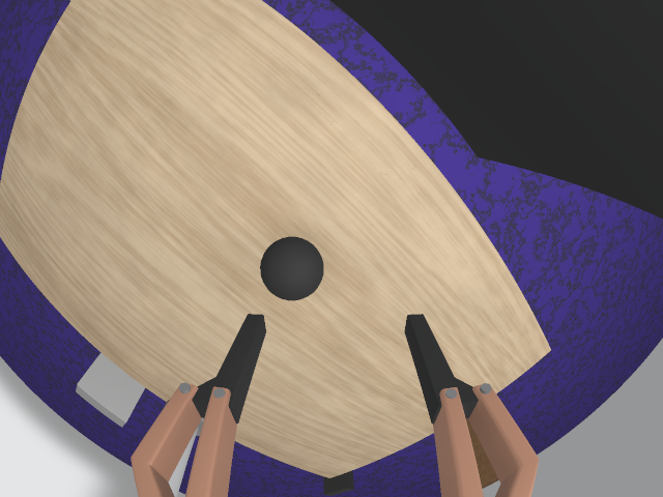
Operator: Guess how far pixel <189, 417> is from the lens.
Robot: About 84 mm
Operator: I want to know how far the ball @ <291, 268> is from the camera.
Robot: About 222 mm
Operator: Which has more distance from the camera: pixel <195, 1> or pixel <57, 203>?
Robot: Pixel <57, 203>
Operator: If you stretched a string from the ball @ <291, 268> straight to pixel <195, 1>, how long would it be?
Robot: About 272 mm
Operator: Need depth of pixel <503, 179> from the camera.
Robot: About 1069 mm
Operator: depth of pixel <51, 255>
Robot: About 270 mm
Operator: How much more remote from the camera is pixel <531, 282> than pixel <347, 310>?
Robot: About 980 mm
